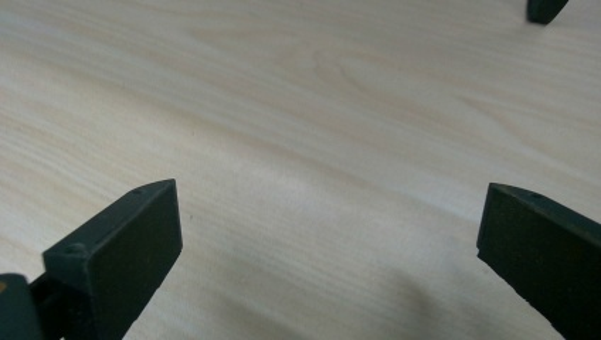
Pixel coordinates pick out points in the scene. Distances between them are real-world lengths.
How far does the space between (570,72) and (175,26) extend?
0.271 metres

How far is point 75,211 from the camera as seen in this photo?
0.140 meters

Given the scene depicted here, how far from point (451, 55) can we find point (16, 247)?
26.5 centimetres

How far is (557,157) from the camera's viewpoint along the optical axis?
16.8 centimetres

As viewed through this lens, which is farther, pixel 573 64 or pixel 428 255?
pixel 573 64

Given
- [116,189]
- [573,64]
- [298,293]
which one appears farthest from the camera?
[573,64]

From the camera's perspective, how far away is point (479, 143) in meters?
0.171

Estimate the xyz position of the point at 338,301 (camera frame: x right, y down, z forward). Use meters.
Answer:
(0.015, 0.053, 0.125)

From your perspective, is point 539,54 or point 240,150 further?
point 539,54

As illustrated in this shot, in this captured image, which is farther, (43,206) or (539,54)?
(539,54)

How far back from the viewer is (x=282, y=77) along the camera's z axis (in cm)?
19.3

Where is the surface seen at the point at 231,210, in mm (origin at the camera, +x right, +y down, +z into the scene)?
(-32, 19, 144)

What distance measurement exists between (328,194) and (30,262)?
13.0 cm

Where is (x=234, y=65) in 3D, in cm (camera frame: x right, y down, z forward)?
(-4.2, -6.6, 19.7)

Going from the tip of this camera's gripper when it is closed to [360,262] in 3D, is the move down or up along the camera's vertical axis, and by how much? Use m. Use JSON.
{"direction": "down", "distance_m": 0.034}

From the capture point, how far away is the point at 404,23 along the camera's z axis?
0.231 meters

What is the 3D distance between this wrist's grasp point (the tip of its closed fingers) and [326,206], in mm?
37

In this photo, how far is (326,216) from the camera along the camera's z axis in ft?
0.474

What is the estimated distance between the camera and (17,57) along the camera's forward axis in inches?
7.49

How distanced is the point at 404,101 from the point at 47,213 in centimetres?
19.4

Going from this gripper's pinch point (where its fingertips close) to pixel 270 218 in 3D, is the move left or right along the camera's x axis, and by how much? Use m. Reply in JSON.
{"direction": "left", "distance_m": 0.023}

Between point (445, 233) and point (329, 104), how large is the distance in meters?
0.094

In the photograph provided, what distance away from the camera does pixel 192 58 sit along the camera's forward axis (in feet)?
0.648

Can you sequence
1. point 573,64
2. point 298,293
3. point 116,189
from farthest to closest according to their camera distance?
point 573,64 → point 116,189 → point 298,293

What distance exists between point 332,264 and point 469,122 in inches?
4.67

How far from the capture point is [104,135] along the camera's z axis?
16.3cm

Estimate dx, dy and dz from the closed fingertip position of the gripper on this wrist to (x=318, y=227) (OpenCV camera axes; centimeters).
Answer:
(-0.1, 2.0, 2.9)
